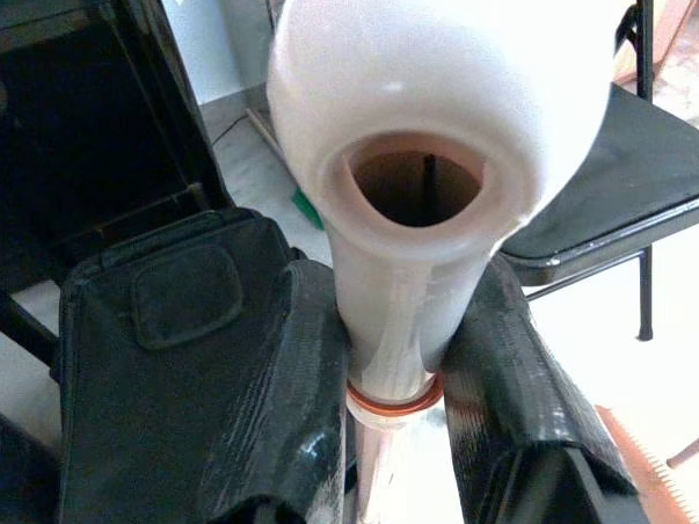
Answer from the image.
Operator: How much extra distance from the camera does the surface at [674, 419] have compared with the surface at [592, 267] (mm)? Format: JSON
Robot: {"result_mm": 240}
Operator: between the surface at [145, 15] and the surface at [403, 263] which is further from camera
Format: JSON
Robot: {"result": "surface at [145, 15]"}
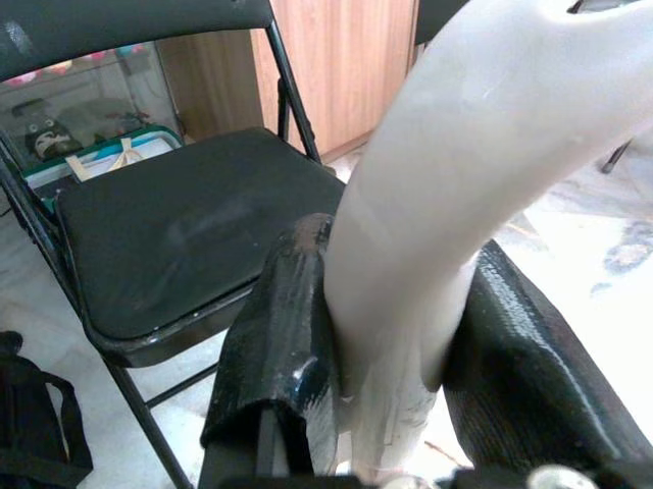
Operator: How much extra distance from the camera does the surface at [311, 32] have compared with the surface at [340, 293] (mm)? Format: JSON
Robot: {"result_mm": 922}
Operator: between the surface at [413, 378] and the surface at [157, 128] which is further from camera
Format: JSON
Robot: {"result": "surface at [157, 128]"}
